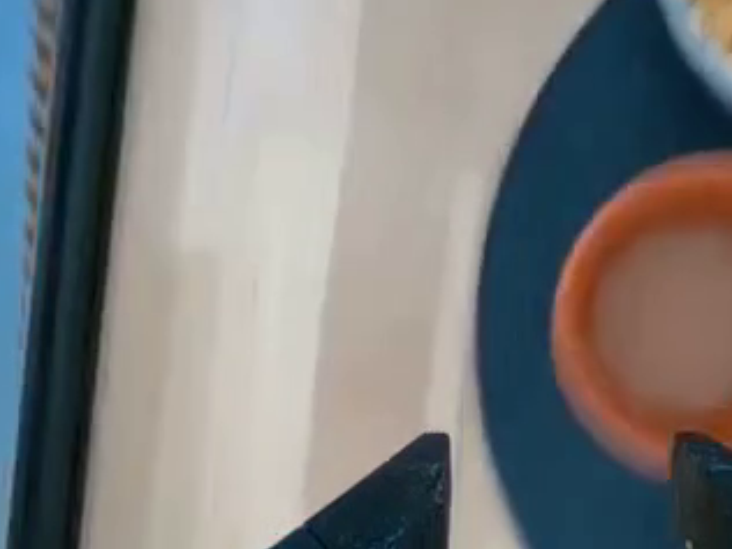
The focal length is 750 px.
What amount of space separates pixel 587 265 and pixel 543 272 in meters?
0.088

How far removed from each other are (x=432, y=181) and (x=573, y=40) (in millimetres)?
78

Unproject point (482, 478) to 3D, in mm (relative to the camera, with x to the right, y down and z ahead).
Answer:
(47, 82, 293)

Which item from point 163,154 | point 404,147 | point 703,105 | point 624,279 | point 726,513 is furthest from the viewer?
point 163,154

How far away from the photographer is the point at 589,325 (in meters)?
0.234

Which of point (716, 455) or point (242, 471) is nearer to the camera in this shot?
point (716, 455)

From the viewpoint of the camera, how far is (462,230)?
0.988 feet

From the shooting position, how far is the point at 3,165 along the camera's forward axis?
135.4 centimetres

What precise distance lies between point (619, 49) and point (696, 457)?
0.231 m

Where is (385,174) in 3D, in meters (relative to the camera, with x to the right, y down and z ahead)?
(0.009, -0.040, 0.313)

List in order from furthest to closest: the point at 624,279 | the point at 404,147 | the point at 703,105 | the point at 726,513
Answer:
the point at 404,147, the point at 703,105, the point at 624,279, the point at 726,513

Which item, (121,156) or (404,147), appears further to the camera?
(121,156)

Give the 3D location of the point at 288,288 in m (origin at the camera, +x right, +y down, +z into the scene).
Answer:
(-0.031, 0.006, 0.323)

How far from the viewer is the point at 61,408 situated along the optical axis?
1.114ft

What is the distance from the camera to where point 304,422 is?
12.50 inches

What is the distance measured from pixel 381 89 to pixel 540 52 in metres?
0.066

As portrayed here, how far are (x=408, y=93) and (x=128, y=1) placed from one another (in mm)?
130

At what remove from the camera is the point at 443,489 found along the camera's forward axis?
0.091 m

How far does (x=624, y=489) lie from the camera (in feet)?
0.892

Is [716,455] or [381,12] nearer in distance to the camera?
[716,455]

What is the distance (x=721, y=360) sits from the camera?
0.231 metres

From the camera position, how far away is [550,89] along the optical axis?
292 millimetres

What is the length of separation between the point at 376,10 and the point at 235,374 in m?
0.162
